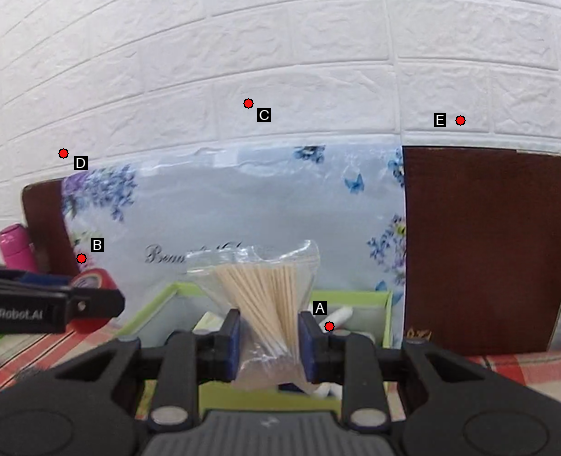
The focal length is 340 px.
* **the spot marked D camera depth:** 461 mm
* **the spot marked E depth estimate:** 303 mm
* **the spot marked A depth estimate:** 372 mm
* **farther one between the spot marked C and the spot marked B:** the spot marked B
